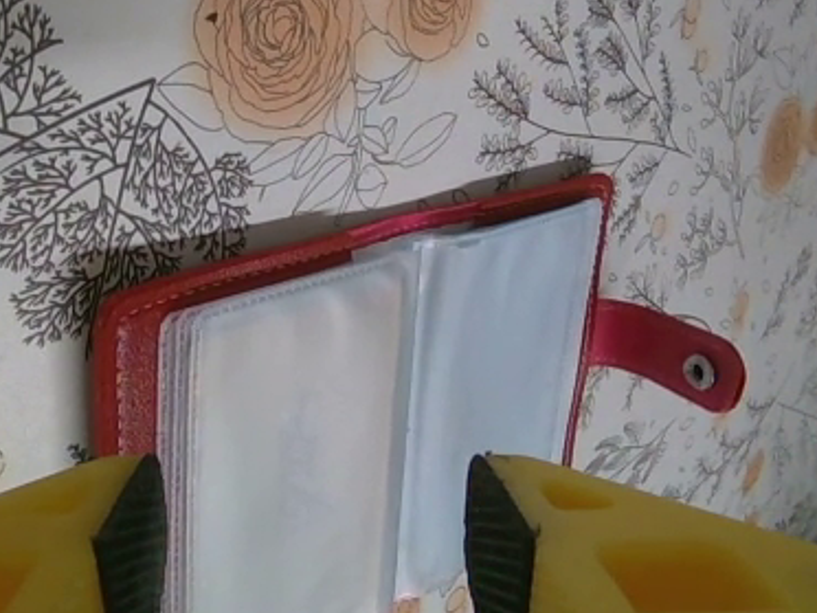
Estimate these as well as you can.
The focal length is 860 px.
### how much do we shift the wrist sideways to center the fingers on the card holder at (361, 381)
0.4in right

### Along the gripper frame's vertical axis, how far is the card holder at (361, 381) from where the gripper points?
1.7in down

